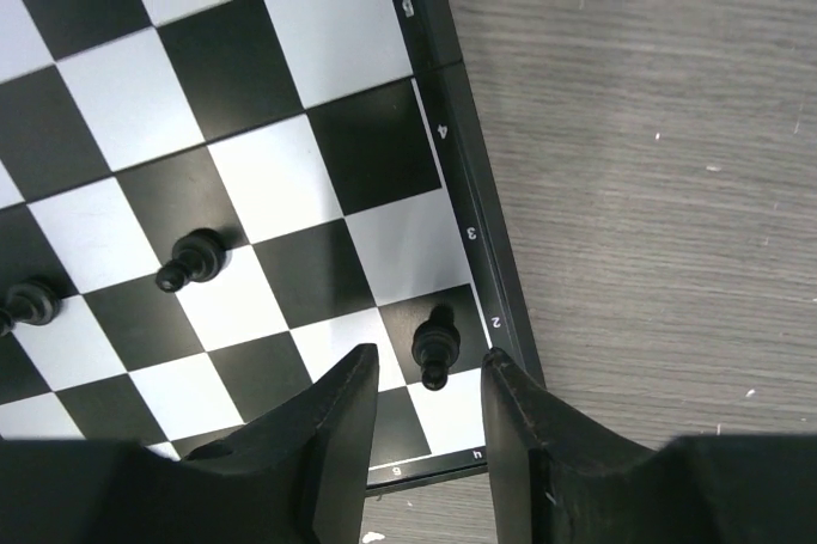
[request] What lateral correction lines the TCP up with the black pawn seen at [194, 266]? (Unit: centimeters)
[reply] It comes to 7.0 cm to the left.
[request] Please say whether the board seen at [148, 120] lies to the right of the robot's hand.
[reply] no
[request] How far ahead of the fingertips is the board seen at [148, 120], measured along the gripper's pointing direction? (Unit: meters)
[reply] Roughly 0.053 m ahead of the tips.
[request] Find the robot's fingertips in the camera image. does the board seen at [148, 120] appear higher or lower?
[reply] In the camera image, the board seen at [148, 120] appears higher than the robot's fingertips.
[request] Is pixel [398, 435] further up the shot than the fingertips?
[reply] No.
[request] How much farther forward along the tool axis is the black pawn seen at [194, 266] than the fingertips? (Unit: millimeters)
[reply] 24 mm in the pointing direction.
